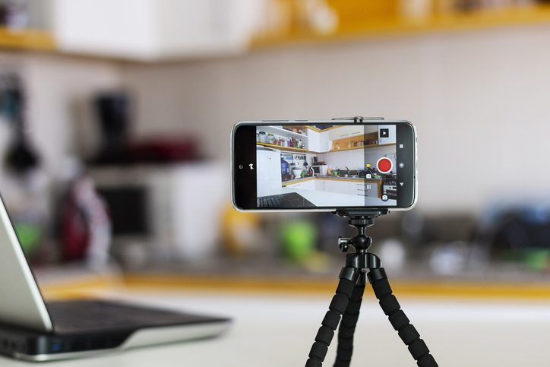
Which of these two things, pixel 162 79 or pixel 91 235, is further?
pixel 162 79

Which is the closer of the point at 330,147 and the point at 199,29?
the point at 330,147

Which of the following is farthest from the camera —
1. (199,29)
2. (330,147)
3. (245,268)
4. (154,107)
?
(154,107)

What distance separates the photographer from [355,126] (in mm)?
725

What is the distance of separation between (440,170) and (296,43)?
795mm

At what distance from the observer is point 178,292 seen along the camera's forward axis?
2436 millimetres

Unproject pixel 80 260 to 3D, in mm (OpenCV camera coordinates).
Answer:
(-769, 303, 2641)

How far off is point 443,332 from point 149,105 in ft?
8.44

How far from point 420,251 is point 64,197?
1515mm

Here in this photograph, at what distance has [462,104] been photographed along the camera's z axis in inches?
108

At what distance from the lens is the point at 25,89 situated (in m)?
2.85

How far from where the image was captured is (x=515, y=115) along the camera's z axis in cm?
267

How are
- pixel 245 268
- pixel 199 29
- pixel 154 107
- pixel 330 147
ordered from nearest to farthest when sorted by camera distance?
pixel 330 147, pixel 245 268, pixel 199 29, pixel 154 107

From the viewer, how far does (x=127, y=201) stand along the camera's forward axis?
2.81 m

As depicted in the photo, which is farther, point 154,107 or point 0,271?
point 154,107

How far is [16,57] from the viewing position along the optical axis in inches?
112

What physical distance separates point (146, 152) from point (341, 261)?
1048mm

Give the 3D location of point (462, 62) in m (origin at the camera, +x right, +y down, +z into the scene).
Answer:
(0.77, -0.50, 2.75)

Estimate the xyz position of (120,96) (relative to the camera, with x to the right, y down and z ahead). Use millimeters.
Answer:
(-714, -400, 3094)

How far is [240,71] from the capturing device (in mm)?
3139

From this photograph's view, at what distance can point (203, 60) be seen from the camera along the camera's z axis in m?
3.21

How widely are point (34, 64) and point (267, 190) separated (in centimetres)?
249

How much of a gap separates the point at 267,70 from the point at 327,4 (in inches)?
16.5
